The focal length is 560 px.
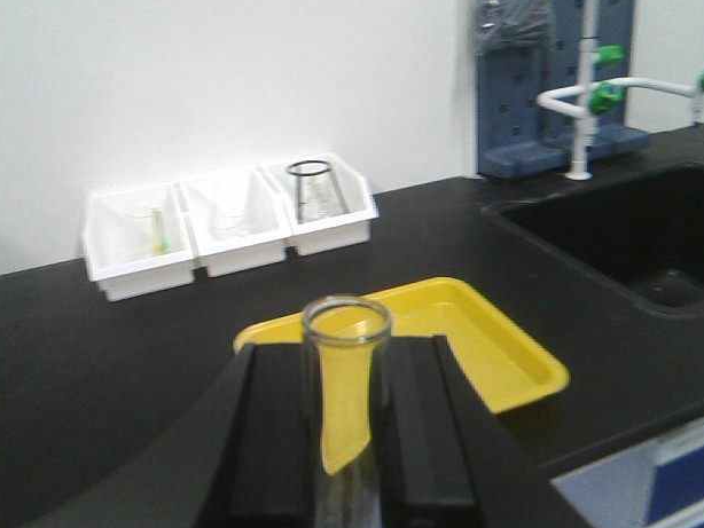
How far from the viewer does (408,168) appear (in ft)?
4.074

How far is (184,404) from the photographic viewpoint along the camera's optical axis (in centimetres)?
67.5

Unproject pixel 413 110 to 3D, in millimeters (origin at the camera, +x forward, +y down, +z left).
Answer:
(1188, -326, -130)

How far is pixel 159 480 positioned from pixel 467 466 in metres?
0.043

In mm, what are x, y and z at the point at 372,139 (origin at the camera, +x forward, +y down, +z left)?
(1182, -264, -43)

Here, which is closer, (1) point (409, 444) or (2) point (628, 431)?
(1) point (409, 444)

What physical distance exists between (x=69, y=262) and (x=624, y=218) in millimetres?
1124

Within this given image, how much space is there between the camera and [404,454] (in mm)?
88

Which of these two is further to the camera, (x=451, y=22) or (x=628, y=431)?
(x=451, y=22)

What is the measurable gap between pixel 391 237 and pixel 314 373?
0.928 m

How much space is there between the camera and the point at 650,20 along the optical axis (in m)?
1.303

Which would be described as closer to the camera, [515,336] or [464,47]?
[515,336]

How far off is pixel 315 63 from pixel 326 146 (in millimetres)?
164

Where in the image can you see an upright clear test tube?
[345, 333]

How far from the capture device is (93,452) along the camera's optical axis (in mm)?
621

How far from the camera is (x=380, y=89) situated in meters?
1.143

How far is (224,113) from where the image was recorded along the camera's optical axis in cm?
105.1

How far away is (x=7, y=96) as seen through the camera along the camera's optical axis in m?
0.915
